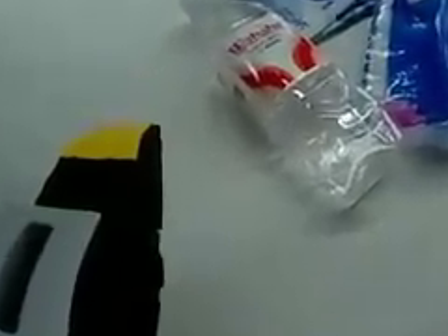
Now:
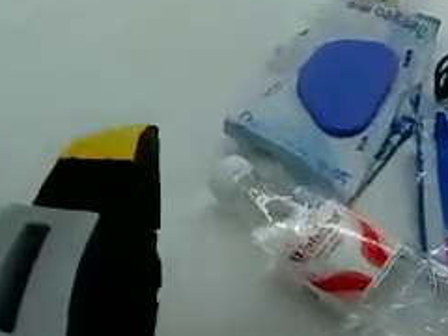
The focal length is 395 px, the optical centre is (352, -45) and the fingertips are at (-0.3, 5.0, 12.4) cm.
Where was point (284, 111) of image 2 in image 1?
out of view
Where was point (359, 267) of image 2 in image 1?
[286, 66]
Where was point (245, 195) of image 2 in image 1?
[212, 10]
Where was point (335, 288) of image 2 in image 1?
[260, 83]
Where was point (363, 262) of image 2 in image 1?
[290, 62]
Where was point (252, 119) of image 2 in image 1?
out of view
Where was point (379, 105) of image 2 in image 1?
out of view
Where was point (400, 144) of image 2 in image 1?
[363, 16]
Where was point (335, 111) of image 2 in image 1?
out of view
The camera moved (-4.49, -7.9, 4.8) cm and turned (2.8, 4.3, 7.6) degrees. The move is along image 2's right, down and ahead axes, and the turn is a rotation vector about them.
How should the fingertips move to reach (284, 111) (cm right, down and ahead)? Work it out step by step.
Match in image 1: out of view, so can't triangulate
Estimated depth ≈ 27.9 cm
Right of the camera ≈ -5.2 cm
Down from the camera ≈ 11.8 cm
Offset = (right, down, depth) - fingertips = (-5.2, 11.8, 27.9) - (-0.3, 5.0, 12.4) = (-4.9, 6.8, 15.5) cm
Between the fingers? no
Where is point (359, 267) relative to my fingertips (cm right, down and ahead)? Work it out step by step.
Match in image 1: (286, 66)
Lens distortion: too large to triangulate
Estimated depth ≈ 14.9 cm
Right of the camera ≈ 0.3 cm
Down from the camera ≈ 15.4 cm
Offset = (right, down, depth) - fingertips = (0.3, 15.4, 14.9) - (-0.3, 5.0, 12.4) = (0.6, 10.4, 2.5) cm
Between the fingers? no
